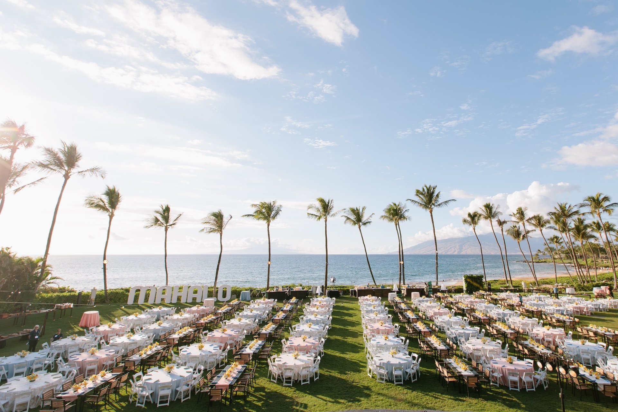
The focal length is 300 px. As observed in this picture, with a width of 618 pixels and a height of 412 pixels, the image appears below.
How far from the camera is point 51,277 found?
1113 inches

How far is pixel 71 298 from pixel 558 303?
40.7m

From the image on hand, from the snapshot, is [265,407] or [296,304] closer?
[265,407]

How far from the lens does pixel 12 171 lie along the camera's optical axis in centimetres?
2506

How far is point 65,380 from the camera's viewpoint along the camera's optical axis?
396 inches

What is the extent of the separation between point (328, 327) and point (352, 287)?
21.1 metres

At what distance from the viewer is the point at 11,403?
8617 mm

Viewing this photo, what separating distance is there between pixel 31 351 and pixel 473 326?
23.7m

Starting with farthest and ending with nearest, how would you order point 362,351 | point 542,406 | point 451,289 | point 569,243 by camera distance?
1. point 569,243
2. point 451,289
3. point 362,351
4. point 542,406

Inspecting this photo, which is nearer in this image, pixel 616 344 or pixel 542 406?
pixel 542 406

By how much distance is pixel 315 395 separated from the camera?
32.9 feet

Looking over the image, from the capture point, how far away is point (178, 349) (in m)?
12.9

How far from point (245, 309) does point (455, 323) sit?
13.6 metres

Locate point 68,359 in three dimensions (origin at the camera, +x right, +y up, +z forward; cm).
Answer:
(-929, -592, 1160)

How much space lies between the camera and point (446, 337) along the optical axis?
16359mm

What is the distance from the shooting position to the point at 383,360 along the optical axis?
1111 cm

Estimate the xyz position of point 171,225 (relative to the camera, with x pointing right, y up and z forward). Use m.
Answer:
(-17.07, -2.41, 37.12)

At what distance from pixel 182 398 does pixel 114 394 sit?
2698mm

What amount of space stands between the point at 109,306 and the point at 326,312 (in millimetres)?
20139

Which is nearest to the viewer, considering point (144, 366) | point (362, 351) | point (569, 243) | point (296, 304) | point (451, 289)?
point (144, 366)

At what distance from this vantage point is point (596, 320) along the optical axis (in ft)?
67.3

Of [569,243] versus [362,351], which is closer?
[362,351]

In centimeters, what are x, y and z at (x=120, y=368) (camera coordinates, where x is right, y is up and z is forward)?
(-684, -592, 1091)
